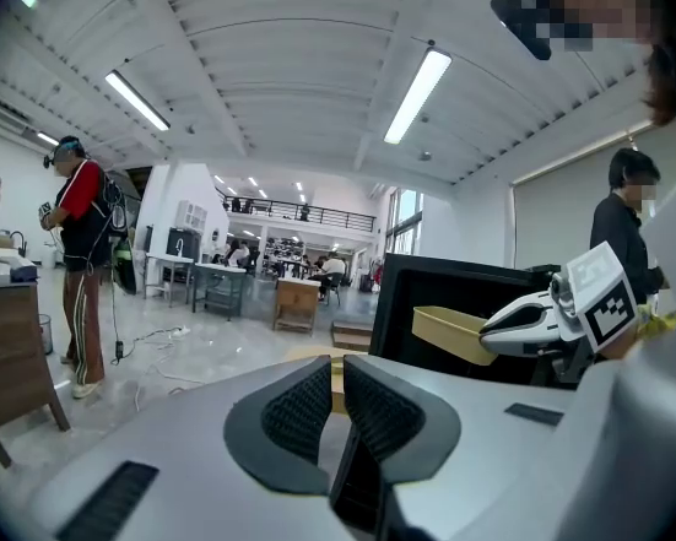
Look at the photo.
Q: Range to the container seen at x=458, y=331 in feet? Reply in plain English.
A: Its depth is about 0.8 feet.
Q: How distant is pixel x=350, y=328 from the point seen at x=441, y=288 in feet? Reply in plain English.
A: They're about 7.4 feet apart.
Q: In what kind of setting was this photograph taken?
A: It was taken in a large, white-walled indoor workspace with desks and an upper level with a railing.
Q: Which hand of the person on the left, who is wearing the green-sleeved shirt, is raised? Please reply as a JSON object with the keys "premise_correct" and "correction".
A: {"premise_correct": false, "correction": "The sleeve of the person on the left is red, not green."}
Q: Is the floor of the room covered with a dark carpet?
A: No, it is not.
